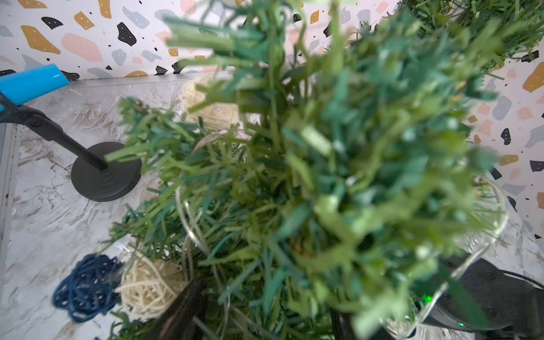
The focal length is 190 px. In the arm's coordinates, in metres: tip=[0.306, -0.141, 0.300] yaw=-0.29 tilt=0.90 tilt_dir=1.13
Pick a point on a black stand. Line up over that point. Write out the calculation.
Black stand: pixel (105, 173)
Spot straight below the gripper: (241, 271)
Gap right in the image ≈ -0.261 m
Gap up in the image ≈ 0.157 m
Image right, in the arm's axes = (cos(yaw), sin(yaw)) = (cos(-0.29), sin(-0.29)) = (0.958, -0.286)
Image up, in the arm's axes = (-sin(yaw), cos(yaw)) = (0.286, 0.958)
Move = gap right × image right + gap up × image up = -0.261 × (0.958, -0.286) + 0.157 × (0.286, 0.958) = (-0.205, 0.225) m
Target = tip + move = (0.306, -0.141) + (-0.205, 0.225) = (0.101, 0.084) m
Length of the move = √((-0.205)² + 0.225²) = 0.304 m
Lined up before moving (within 0.02 m)? 0.304 ≥ 0.02, so no
